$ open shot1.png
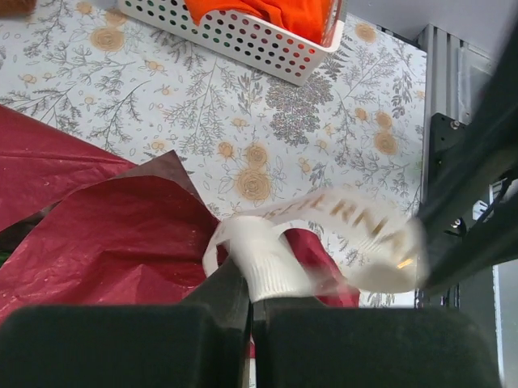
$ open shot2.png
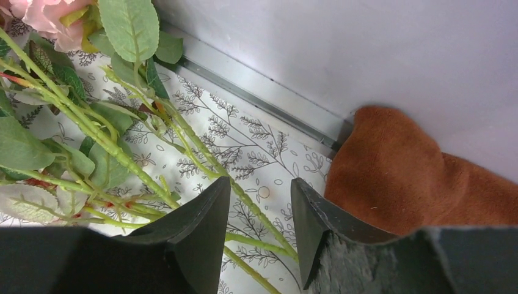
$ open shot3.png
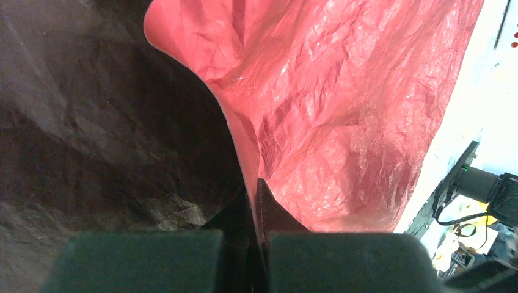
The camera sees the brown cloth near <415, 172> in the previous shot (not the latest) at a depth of 7.2 inches.
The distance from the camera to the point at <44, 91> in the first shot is 15.5 inches.
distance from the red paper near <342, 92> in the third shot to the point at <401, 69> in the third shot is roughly 3.1 inches
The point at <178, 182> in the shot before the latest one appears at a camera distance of 7.8 inches.
